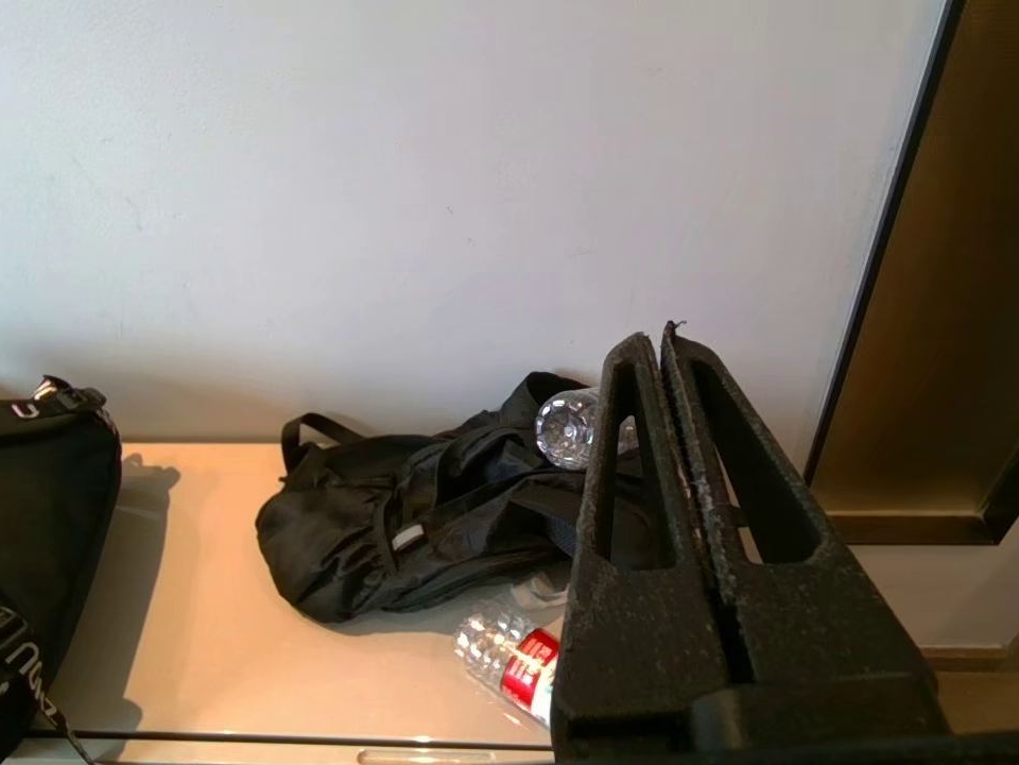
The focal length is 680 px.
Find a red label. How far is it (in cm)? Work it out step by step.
Pixel: (514, 681)
Edge pixels: (512, 699), (545, 632)
Apparent size = √((545 - 512)² + (699 - 632)²) = 75 px
Actual size ≈ 6.7 cm
Distance from the camera = focal length · actual size / apparent size = 680 · 6.7 / 75 = 60.7 cm
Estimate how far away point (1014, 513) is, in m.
1.100
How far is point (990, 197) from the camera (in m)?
0.665
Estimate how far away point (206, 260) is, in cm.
71.4
